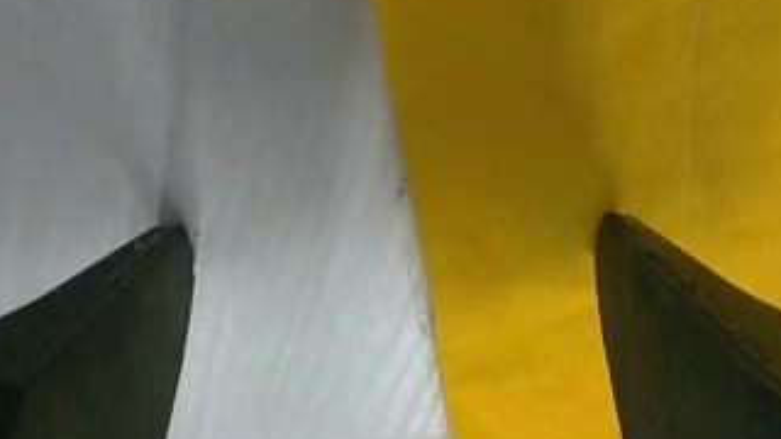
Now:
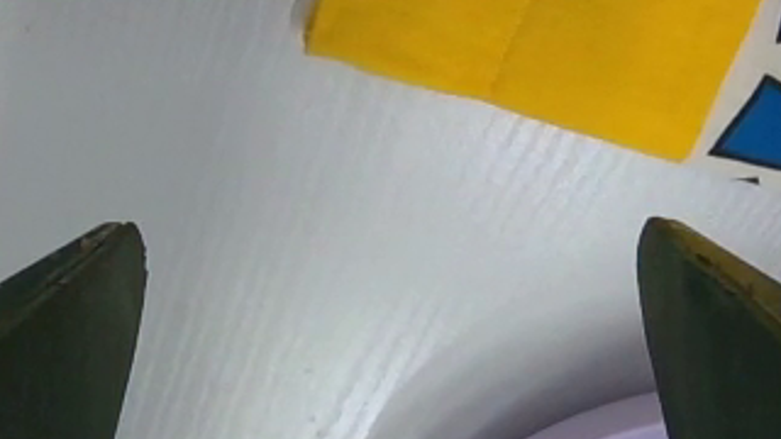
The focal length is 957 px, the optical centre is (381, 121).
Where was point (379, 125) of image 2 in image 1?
out of view
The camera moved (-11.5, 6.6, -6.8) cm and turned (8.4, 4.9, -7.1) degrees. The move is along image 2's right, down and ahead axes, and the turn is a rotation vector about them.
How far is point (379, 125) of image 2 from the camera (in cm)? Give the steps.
In image 1: out of view, so can't triangulate
Depth ≈ 22.1 cm
